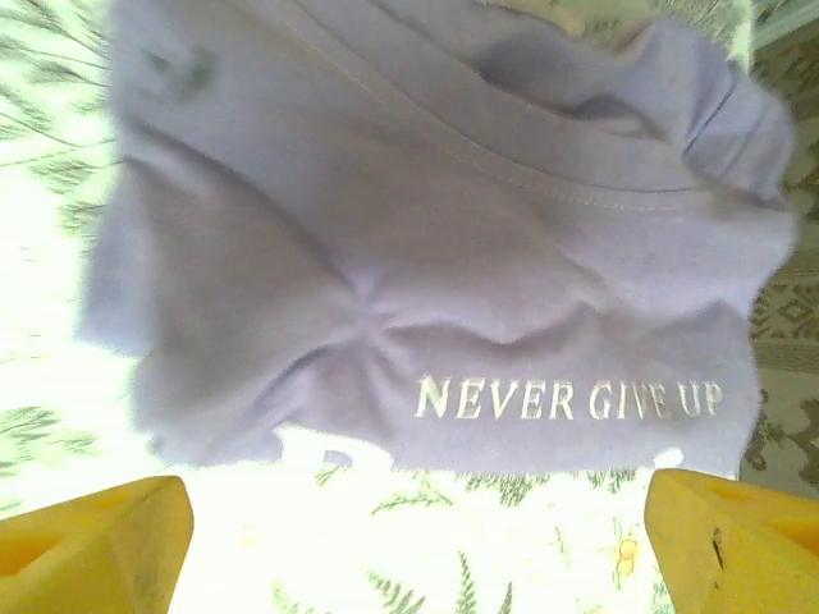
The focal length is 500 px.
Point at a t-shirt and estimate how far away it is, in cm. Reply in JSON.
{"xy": [437, 233], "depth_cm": 15.0}
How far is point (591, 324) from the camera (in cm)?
16.3
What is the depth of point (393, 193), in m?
0.151
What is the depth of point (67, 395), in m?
0.160
